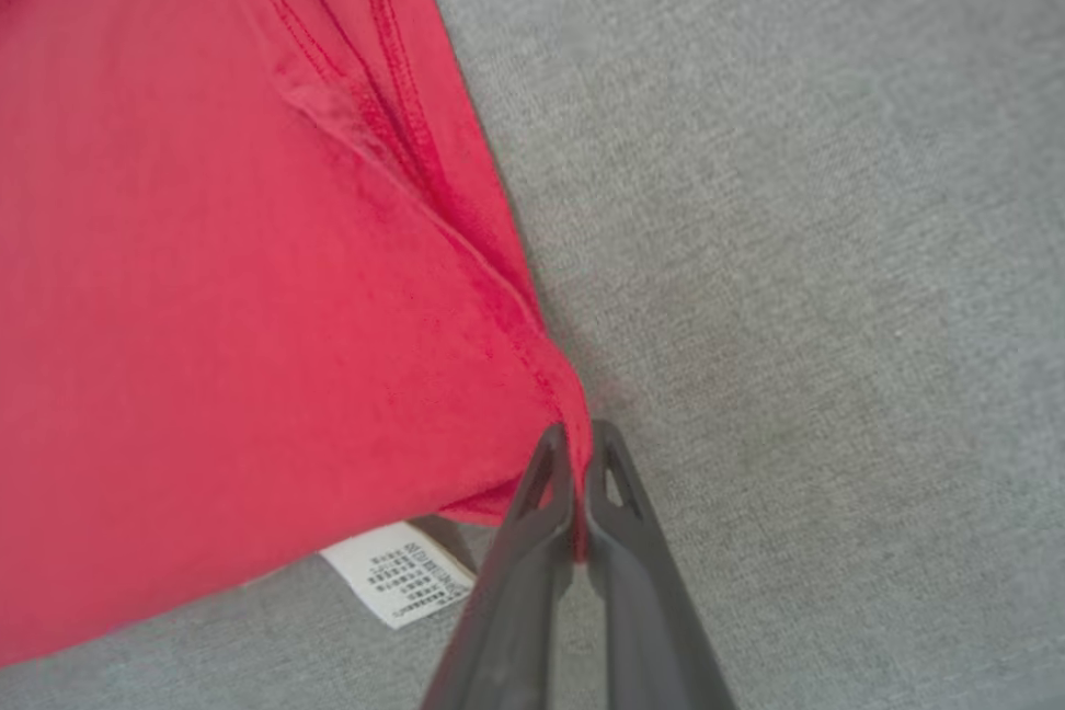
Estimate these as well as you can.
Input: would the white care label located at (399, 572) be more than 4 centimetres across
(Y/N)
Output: N.
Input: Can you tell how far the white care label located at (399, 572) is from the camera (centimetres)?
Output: About 12.7 centimetres.
